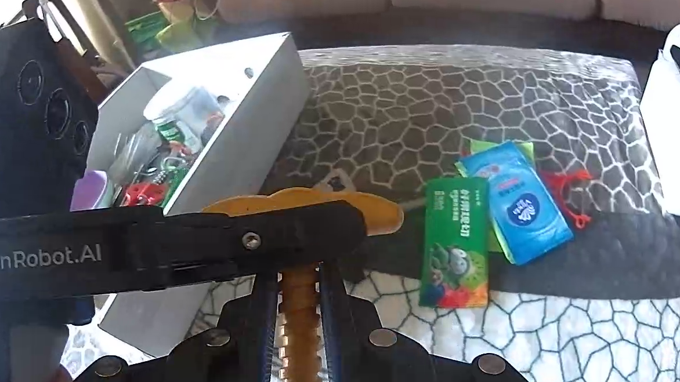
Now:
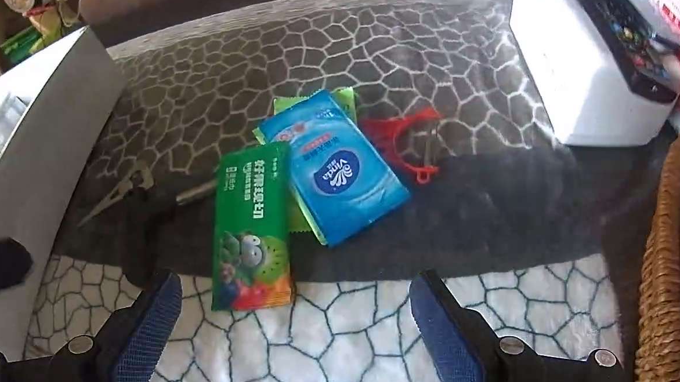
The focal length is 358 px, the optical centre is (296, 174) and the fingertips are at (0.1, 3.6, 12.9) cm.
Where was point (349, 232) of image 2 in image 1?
[531, 256]
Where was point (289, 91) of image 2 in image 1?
[475, 135]
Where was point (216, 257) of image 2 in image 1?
[426, 263]
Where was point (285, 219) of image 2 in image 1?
[485, 240]
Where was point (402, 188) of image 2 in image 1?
[567, 229]
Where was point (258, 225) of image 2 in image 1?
[464, 241]
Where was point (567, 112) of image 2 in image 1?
[676, 190]
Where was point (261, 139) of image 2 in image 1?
[463, 172]
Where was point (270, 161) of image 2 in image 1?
[473, 192]
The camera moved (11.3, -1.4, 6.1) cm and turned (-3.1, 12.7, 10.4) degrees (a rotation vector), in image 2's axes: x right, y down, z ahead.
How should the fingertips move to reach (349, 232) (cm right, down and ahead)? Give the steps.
Match in image 1: (531, 256)
Lens distortion: too large to triangulate
Depth: about 23.1 cm
Right of the camera = (x - centre x) * depth / focal length = (349 - 296) * 23.1 / 358 = 3.4 cm
Down from the camera = (y - centre y) * depth / focal length = (232 - 174) * 23.1 / 358 = 3.7 cm
From the fingertips = (right, down, depth) - fingertips = (3.4, 3.7, 23.1) - (0.1, 3.6, 12.9) = (3.3, 0.1, 10.2) cm
If I closed now, would that point be between the fingertips? no
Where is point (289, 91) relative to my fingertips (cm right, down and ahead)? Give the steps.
Match in image 1: (475, 135)
Lens distortion: too large to triangulate
Depth: about 34.1 cm
Right of the camera = (x - centre x) * depth / focal length = (289 - 296) * 34.1 / 358 = -0.7 cm
Down from the camera = (y - centre y) * depth / focal length = (91 - 174) * 34.1 / 358 = -7.9 cm
From the fingertips = (right, down, depth) - fingertips = (-0.7, -7.9, 34.1) - (0.1, 3.6, 12.9) = (-0.8, -11.5, 21.2) cm
If I closed now, would that point be between the fingertips? no
